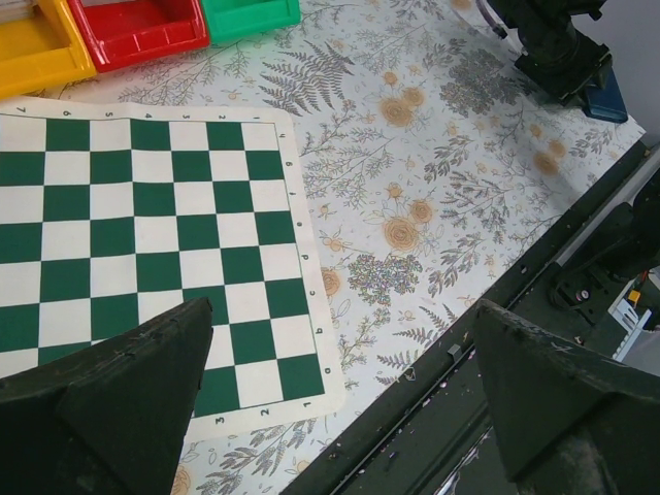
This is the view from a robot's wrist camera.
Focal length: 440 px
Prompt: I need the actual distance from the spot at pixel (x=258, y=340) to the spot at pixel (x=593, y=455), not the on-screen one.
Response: 34.6 cm

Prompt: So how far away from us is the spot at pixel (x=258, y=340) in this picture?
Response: 39.8 cm

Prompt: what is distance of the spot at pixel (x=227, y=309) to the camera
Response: 40.3 cm

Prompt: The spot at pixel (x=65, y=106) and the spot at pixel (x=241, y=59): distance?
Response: 19.7 cm

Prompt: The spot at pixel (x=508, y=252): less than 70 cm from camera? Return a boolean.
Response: true

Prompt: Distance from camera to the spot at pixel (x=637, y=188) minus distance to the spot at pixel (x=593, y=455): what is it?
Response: 54.8 cm

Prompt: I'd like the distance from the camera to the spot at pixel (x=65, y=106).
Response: 44.1 cm

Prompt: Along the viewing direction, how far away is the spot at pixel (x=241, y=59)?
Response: 52.8 cm

